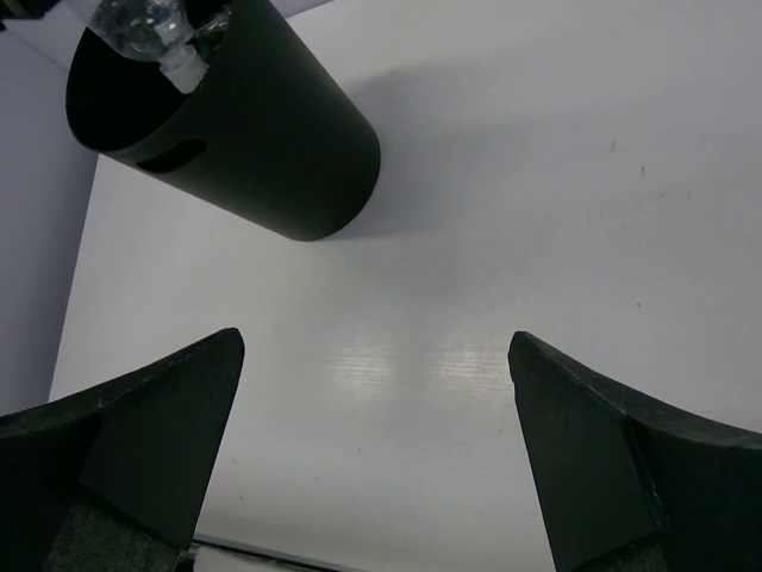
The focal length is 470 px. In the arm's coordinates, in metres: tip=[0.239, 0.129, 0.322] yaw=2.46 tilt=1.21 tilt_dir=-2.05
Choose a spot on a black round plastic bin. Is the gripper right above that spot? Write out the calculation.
Black round plastic bin: at (268, 142)
Spot straight below the gripper: (546, 392)
Gap right in the picture ≈ -0.176 m
Gap up in the picture ≈ 0.198 m
Picture right, in the arm's axes = (cos(yaw), sin(yaw)) = (cos(2.46), sin(2.46)) = (-0.777, 0.630)
Picture up, in the arm's axes = (-sin(yaw), cos(yaw)) = (-0.630, -0.777)
Move = gap right * picture right + gap up * picture up = -0.176 * (-0.777, 0.630) + 0.198 * (-0.630, -0.777) = (0.012, -0.265) m
Goal = tip + move = (0.239, 0.129) + (0.012, -0.265) = (0.251, -0.136) m
Length of the move = sqrt(0.012^2 + (-0.265)^2) = 0.265 m
Lined up (within 0.02 m)? 0.265 >= 0.02, so no
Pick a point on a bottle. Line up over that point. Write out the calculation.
Bottle: at (147, 30)
Spot straight below the gripper: (546, 392)
Gap right in the picture ≈ -0.223 m
Gap up in the picture ≈ 0.259 m
Picture right, in the arm's axes = (cos(yaw), sin(yaw)) = (cos(2.46), sin(2.46)) = (-0.777, 0.630)
Picture up, in the arm's axes = (-sin(yaw), cos(yaw)) = (-0.630, -0.777)
Move = gap right * picture right + gap up * picture up = -0.223 * (-0.777, 0.630) + 0.259 * (-0.630, -0.777) = (0.010, -0.342) m
Goal = tip + move = (0.239, 0.129) + (0.010, -0.342) = (0.249, -0.213) m
Length of the move = sqrt(0.010^2 + (-0.342)^2) = 0.342 m
Lined up before moving (within 0.02 m)? 0.342 >= 0.02, so no
